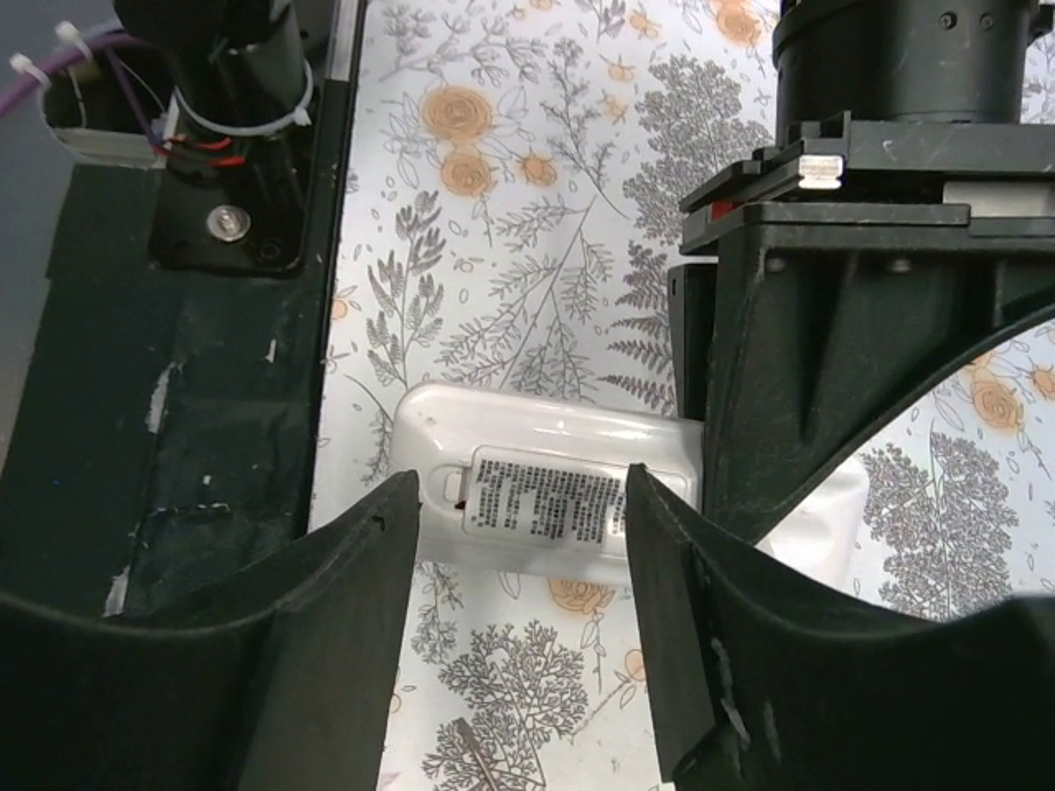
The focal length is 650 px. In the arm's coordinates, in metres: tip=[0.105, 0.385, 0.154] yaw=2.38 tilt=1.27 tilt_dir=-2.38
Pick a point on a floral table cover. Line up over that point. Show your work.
Floral table cover: pixel (533, 135)
Going straight down, the gripper lands at: (512, 504)
Error right in the image ≈ 0.023 m
Error up in the image ≈ 0.234 m
Image right, in the arm's axes = (cos(yaw), sin(yaw)) = (cos(2.38), sin(2.38)) = (-0.724, 0.690)
Image up, in the arm's axes = (-sin(yaw), cos(yaw)) = (-0.690, -0.724)
Move = error right × image right + error up × image up = 0.023 × (-0.724, 0.690) + 0.234 × (-0.690, -0.724) = (-0.178, -0.154) m
New position = tip + move = (0.105, 0.385) + (-0.178, -0.154) = (-0.073, 0.231) m
Distance to move = √((-0.178)² + (-0.154)²) = 0.235 m
Lined up before moving (within 0.02 m)? 0.235 ≥ 0.02, so no
